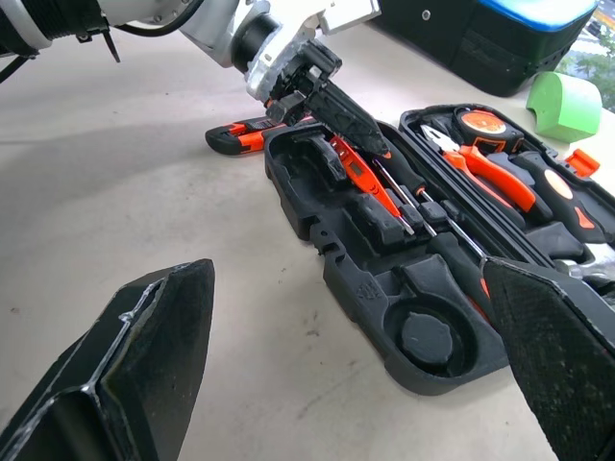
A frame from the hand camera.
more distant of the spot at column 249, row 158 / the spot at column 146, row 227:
spot at column 249, row 158
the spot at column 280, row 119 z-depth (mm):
298
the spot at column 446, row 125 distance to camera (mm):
392
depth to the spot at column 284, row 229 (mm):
296
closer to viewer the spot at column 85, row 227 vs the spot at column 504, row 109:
spot at column 85, row 227
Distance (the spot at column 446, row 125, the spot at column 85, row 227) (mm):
346
